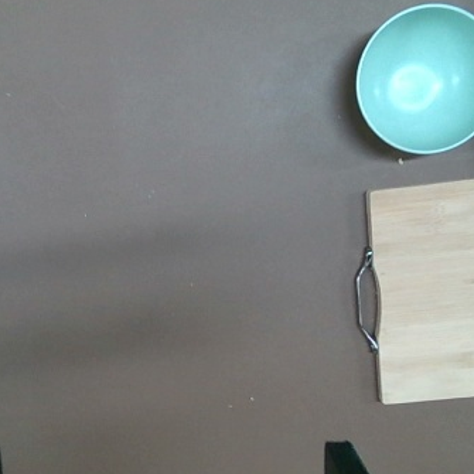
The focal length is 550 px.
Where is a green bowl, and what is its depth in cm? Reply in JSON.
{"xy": [429, 81], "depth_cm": 54.1}
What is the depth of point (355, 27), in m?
0.546
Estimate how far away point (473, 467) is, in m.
0.616
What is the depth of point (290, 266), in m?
0.591
